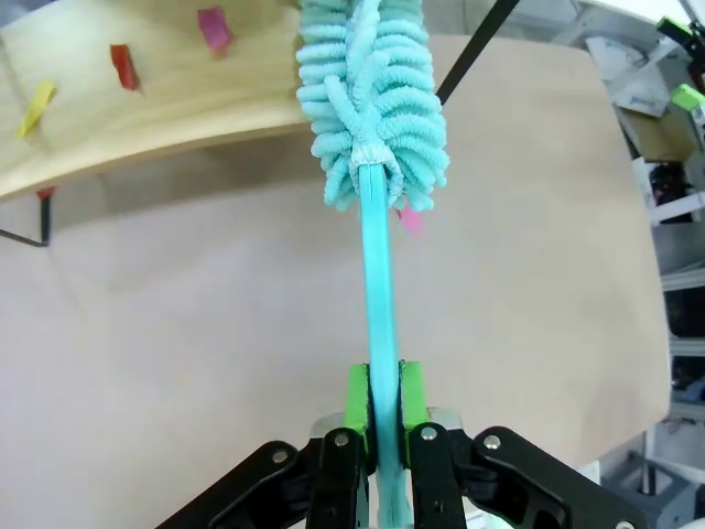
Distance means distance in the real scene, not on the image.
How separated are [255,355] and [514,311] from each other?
0.292 meters

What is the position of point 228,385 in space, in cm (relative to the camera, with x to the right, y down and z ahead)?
(-12.9, 11.4, 38.0)

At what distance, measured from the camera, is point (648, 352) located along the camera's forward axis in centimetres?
47.0

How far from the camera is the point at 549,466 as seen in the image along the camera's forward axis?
0.280ft

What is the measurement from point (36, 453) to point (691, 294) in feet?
6.812

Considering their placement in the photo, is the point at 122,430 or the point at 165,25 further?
the point at 122,430

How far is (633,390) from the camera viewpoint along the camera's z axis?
18.09 inches

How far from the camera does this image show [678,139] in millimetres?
1773

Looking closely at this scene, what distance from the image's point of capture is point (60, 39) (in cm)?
23.0

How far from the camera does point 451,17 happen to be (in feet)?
4.720

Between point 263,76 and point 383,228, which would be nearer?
point 383,228

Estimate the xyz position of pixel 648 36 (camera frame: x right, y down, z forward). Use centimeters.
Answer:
(151.6, -122.1, 140.8)

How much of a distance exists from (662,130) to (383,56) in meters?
2.541

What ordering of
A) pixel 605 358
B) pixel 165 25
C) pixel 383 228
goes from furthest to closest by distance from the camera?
pixel 605 358, pixel 165 25, pixel 383 228

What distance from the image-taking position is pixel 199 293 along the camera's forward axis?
1.264 feet

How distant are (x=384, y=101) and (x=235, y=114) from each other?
5.98 inches

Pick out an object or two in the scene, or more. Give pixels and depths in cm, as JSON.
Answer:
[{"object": "duster", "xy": [375, 110], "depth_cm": 13.5}]

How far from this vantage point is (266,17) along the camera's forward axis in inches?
10.19
